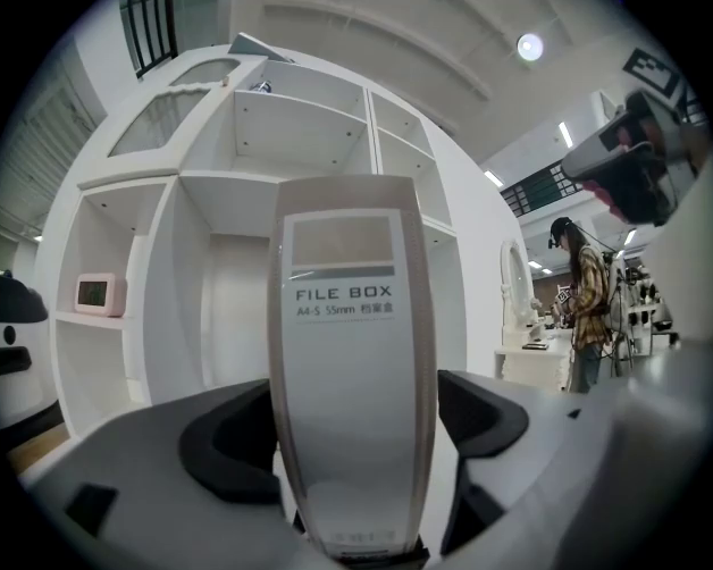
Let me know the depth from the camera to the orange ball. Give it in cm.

orange ball not visible

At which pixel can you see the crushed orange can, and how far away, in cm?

not in frame

